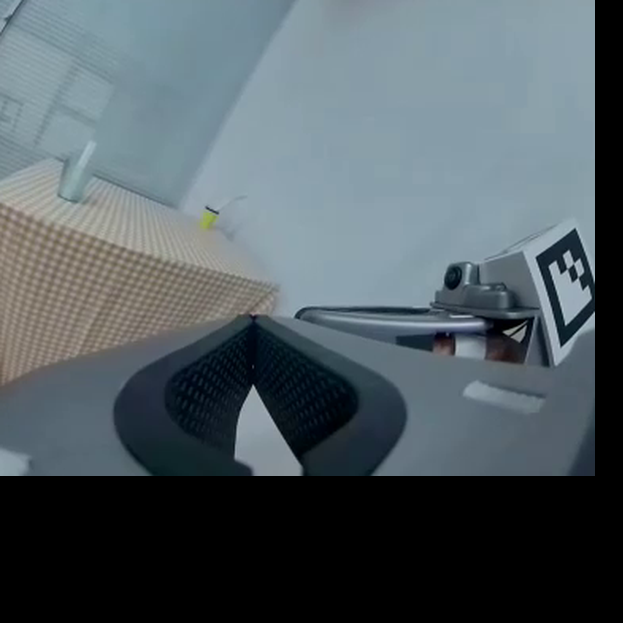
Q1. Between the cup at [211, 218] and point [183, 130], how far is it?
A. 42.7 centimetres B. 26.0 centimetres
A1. A

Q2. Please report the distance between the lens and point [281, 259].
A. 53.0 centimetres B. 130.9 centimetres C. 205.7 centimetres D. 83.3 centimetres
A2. D

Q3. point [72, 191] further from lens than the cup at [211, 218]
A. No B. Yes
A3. A

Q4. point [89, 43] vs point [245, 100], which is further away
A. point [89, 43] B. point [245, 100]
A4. B

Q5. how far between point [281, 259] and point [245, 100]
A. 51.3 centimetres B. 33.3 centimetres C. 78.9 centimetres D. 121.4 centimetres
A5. C

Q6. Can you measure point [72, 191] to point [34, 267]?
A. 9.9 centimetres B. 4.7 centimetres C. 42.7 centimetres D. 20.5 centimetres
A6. D

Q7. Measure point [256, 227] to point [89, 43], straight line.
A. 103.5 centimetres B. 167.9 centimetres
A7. A

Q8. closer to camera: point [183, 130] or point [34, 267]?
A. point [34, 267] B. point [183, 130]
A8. A

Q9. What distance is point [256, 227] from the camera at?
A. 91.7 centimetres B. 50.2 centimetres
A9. A

